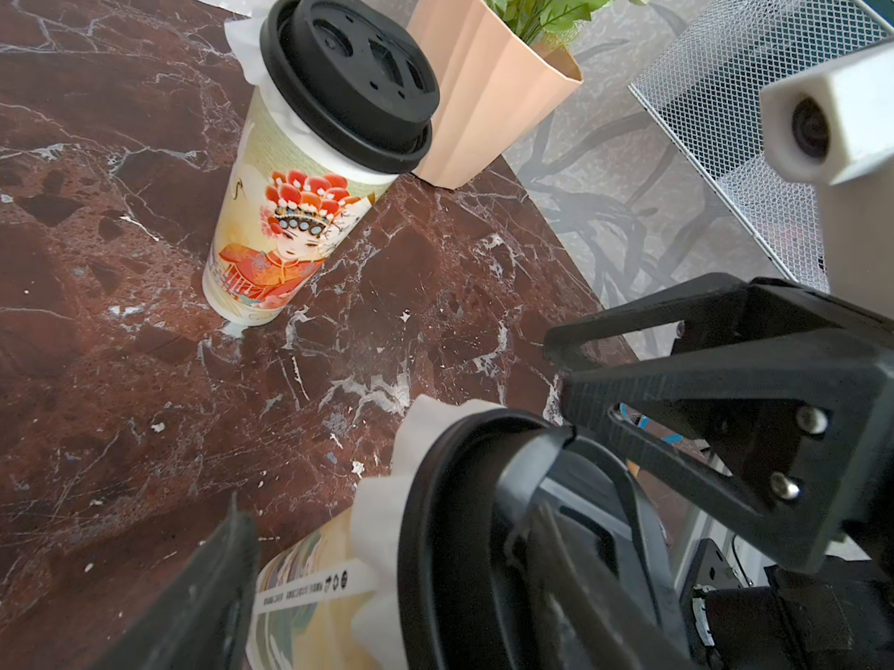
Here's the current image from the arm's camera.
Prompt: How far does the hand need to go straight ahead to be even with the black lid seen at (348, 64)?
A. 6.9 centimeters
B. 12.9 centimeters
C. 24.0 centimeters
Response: B

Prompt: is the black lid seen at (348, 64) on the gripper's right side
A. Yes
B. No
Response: B

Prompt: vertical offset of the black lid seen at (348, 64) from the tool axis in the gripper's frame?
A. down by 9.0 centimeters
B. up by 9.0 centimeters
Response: B

